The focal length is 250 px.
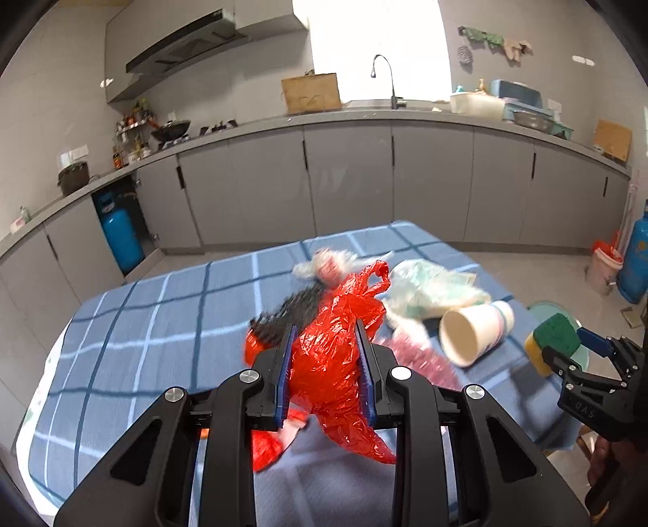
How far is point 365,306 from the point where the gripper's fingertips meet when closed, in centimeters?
2.8

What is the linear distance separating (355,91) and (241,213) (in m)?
1.10

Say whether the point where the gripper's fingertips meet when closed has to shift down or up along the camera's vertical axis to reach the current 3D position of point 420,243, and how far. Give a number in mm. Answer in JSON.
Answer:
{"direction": "up", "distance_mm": 82}

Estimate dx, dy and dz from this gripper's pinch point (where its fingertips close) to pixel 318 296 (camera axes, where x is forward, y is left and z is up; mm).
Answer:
(177, 3, -2)

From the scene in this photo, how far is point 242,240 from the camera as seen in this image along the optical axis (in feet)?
4.92

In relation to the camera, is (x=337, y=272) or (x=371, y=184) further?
(x=371, y=184)

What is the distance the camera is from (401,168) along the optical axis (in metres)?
1.11

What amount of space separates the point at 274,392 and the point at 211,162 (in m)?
1.46

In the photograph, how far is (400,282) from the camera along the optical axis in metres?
0.30

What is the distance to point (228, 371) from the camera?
0.28 meters

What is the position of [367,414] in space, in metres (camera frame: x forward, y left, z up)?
(0.067, -0.014, -0.046)

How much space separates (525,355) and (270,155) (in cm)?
128.1

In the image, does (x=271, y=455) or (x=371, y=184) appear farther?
(x=371, y=184)

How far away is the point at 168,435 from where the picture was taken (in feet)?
0.14

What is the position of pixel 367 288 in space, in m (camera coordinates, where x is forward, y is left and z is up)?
(0.149, -0.028, -0.013)

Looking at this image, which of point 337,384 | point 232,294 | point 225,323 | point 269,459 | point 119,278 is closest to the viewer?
point 337,384

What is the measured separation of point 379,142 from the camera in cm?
105.5

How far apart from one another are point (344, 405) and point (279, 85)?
1.88m

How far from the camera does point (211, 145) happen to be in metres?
1.18

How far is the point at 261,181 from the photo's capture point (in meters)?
1.26

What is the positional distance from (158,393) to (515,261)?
5.394ft

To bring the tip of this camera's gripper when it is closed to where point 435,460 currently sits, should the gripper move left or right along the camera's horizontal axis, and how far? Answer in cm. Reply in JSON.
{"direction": "right", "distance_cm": 2.6}

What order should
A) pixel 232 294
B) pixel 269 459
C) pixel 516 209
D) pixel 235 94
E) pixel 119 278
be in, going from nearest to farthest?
pixel 269 459 → pixel 232 294 → pixel 516 209 → pixel 119 278 → pixel 235 94

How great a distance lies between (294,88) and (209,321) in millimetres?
1479

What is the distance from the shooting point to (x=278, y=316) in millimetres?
293

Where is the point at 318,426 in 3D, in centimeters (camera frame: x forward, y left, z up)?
(21.5, 0.3, -16.0)

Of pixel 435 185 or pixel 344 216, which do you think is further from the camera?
pixel 344 216
